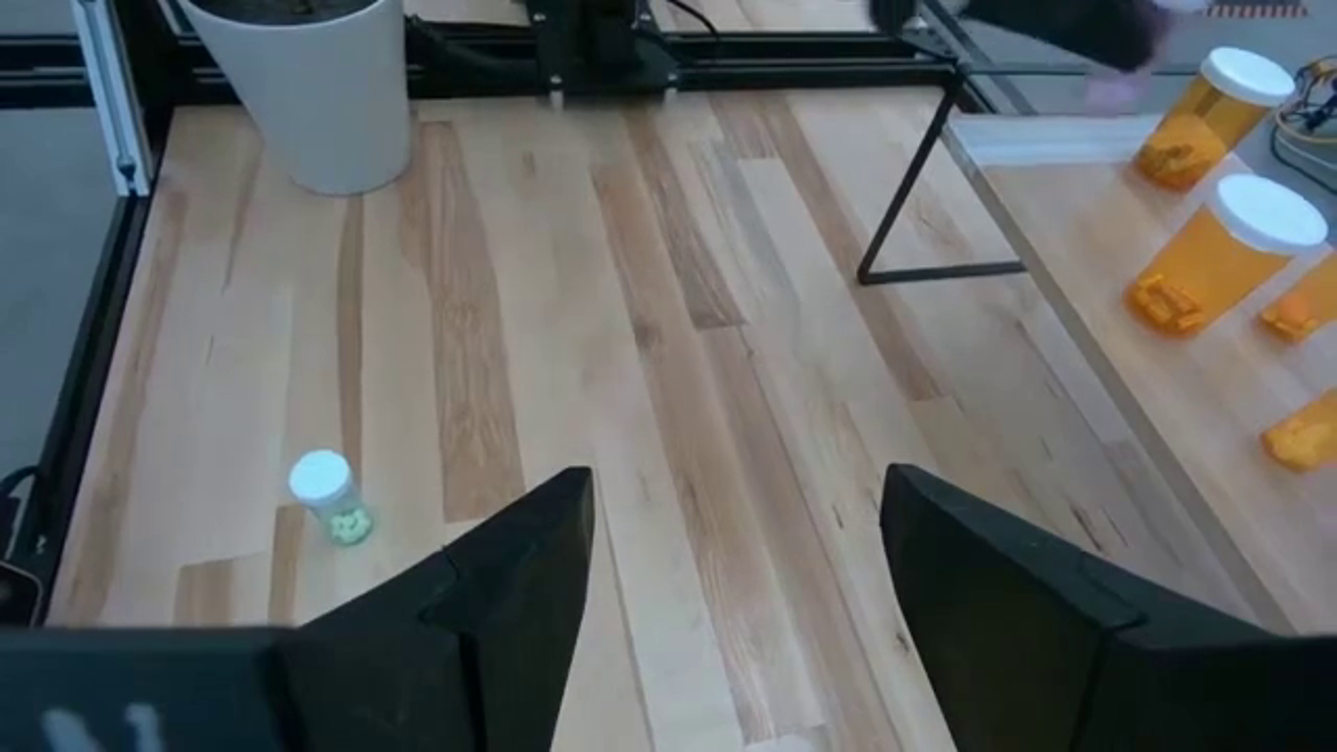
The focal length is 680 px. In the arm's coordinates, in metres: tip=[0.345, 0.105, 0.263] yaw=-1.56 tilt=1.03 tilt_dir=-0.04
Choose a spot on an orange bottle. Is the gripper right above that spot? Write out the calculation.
Orange bottle: pixel (1256, 226)
Going straight down, the gripper lands: below the picture
Offset right in the picture ≈ 0.236 m
Offset up in the picture ≈ 0.169 m
Picture right, in the arm's axes = (cos(yaw), sin(yaw)) = (cos(-1.56), sin(-1.56)) = (0.011, -1.000)
Picture up, in the arm's axes = (-sin(yaw), cos(yaw)) = (1.000, 0.011)
Move = offset right · picture right + offset up · picture up = 0.236 · (0.011, -1.000) + 0.169 · (1.000, 0.011) = (0.172, -0.234) m
Goal = tip + move = (0.345, 0.105) + (0.172, -0.234) = (0.517, -0.129) m
Length of the move = √(0.172² + (-0.234)²) = 0.290 m
Lined up (within 0.02 m)? 0.290 ≥ 0.02, so no
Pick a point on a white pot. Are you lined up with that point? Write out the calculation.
White pot: pixel (314, 74)
Going straight down, the gripper lands: below the picture
Offset right in the picture ≈ -0.227 m
Offset up in the picture ≈ 0.357 m
Picture right, in the arm's axes = (cos(yaw), sin(yaw)) = (cos(-1.56), sin(-1.56)) = (0.011, -1.000)
Picture up, in the arm's axes = (-sin(yaw), cos(yaw)) = (1.000, 0.011)
Move = offset right · picture right + offset up · picture up = -0.227 · (0.011, -1.000) + 0.357 · (1.000, 0.011) = (0.355, 0.231) m
Goal = tip + move = (0.345, 0.105) + (0.355, 0.231) = (0.700, 0.336) m
Length of the move = √(0.355² + 0.231²) = 0.424 m
Lined up (within 0.02 m)? 0.424 ≥ 0.02, so no
